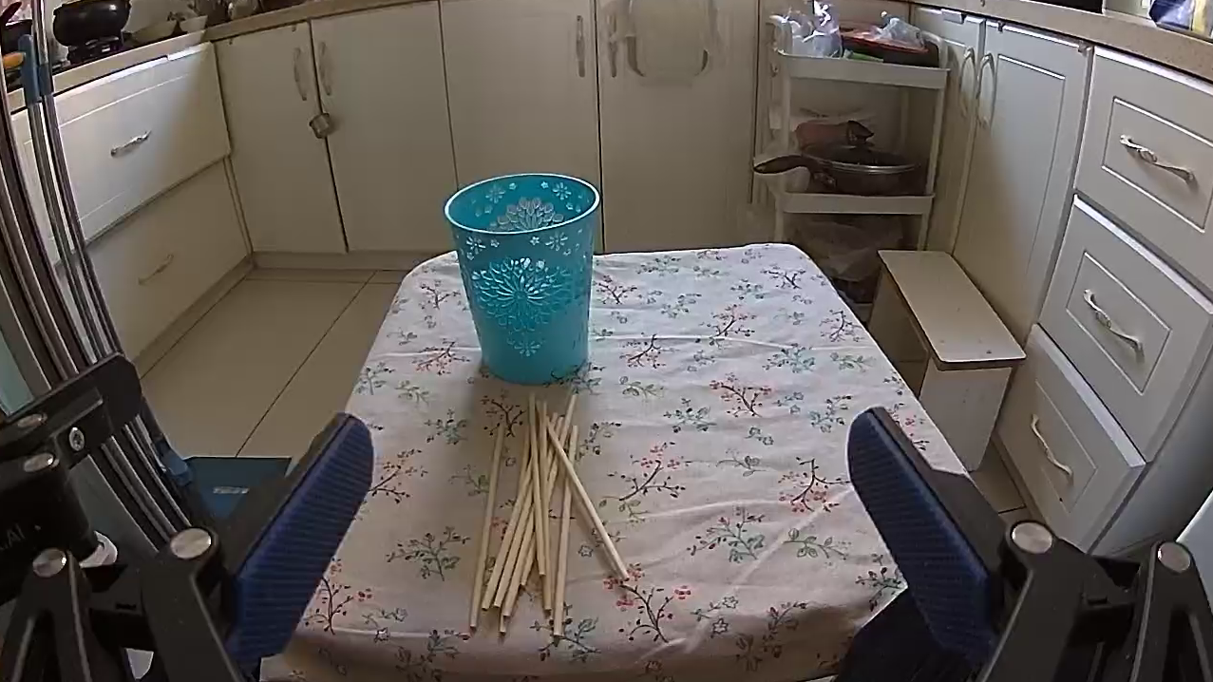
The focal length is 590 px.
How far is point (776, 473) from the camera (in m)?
0.396
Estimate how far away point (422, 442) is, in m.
0.438
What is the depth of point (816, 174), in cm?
112.6
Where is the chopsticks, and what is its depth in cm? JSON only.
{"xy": [540, 509], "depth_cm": 36.7}
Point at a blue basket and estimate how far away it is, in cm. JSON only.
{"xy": [528, 278], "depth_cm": 45.0}
